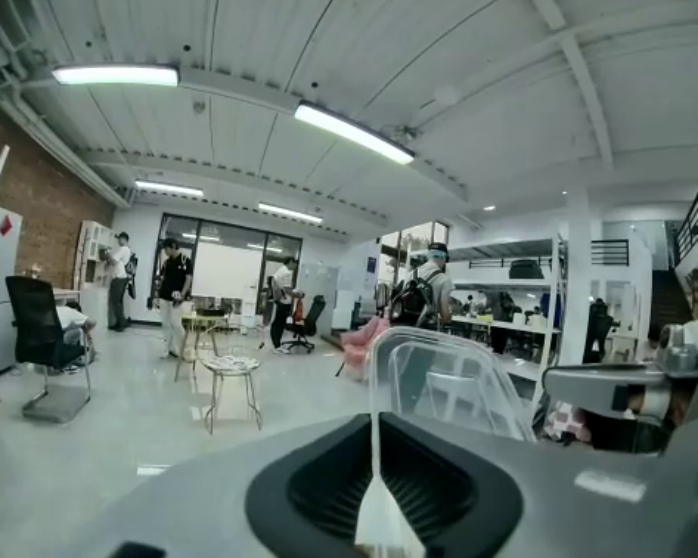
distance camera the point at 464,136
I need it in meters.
2.019 meters
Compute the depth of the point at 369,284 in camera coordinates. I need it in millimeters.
5920 millimeters
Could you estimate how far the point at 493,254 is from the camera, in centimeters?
249.5 centimeters
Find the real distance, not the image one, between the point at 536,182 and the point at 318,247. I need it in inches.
175.4 inches
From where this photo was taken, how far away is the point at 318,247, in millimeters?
5381 millimeters
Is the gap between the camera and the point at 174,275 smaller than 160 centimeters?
no
